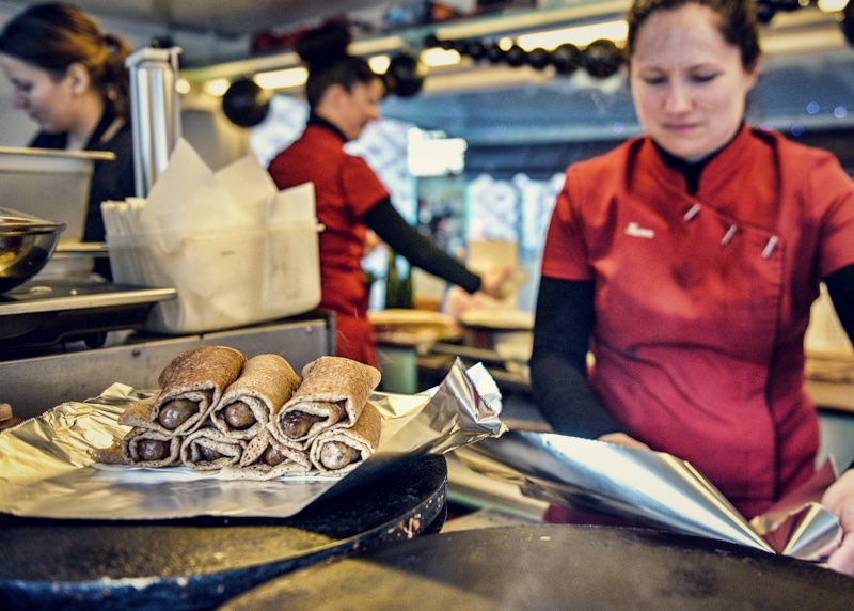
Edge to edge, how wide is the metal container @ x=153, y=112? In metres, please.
0.09
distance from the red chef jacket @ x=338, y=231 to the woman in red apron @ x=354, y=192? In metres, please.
0.10
